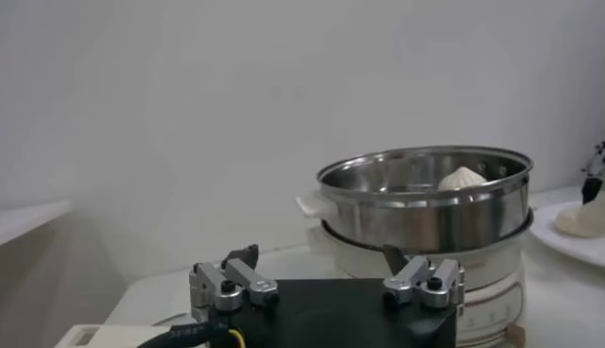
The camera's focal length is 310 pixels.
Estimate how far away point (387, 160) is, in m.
0.573
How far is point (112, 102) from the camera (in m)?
0.624
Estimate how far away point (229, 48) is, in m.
0.643
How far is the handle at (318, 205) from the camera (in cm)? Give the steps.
Physical size ≈ 4.2 cm
Endpoints: (302, 211), (331, 201)
Size in the image = √((331 - 302)² + (211 - 201)²) = 31 px
Depth = focal length · physical size / size in the image = 310 · 4.2 / 31 = 42.0 cm
